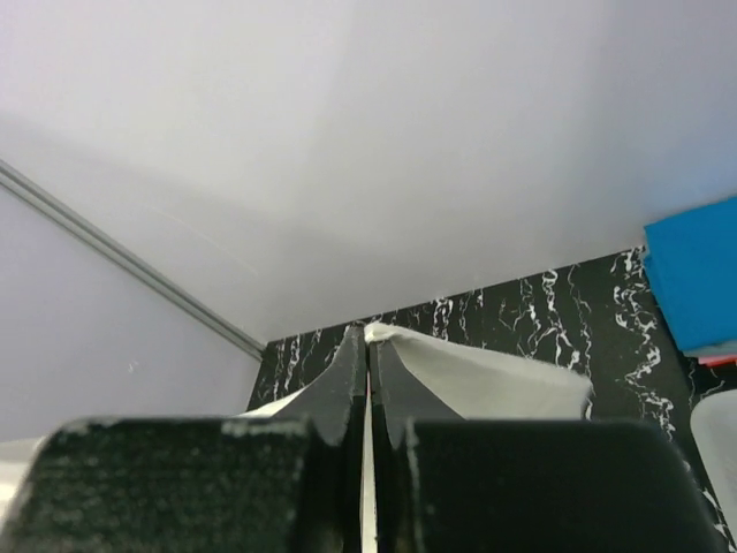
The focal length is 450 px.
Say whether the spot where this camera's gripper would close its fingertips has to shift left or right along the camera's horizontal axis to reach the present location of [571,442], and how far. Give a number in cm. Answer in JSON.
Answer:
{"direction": "right", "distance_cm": 1.7}

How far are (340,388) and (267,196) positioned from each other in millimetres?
715

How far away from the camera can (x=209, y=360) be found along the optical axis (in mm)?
1076

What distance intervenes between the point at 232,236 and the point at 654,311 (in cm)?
73.3

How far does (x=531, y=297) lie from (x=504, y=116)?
0.346 meters

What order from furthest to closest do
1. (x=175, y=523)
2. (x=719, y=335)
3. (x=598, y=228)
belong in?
(x=598, y=228) > (x=719, y=335) > (x=175, y=523)

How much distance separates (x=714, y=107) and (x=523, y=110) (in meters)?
0.230

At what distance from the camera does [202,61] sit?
0.589 meters

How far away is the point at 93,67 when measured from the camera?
2.017 ft

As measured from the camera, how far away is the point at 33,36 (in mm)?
590

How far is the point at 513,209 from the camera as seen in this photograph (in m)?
0.726

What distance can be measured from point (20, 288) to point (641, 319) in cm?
103.8

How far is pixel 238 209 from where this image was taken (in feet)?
2.632

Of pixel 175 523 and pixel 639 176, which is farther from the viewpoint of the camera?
pixel 639 176

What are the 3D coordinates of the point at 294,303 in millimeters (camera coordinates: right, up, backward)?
(-179, -50, -1024)

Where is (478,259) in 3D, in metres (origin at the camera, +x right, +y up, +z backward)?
(0.194, 0.040, -0.831)

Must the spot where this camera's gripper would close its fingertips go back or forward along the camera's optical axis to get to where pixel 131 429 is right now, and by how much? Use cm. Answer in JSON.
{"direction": "back", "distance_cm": 11.5}

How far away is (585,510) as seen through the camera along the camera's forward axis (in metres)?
0.030

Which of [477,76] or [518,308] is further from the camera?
[518,308]

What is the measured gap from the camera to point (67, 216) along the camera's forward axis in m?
0.857

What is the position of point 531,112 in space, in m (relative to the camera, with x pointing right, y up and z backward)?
(0.209, 0.223, -0.591)

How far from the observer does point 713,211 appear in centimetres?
63.1

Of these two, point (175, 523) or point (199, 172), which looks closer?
point (175, 523)

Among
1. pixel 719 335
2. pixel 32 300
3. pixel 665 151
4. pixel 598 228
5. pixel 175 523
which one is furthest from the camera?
pixel 32 300

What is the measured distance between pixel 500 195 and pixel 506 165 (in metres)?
0.057

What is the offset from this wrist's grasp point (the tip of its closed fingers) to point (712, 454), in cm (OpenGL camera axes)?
(34.8, -15.7, -30.6)

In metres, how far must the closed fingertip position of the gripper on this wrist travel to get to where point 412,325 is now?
0.795
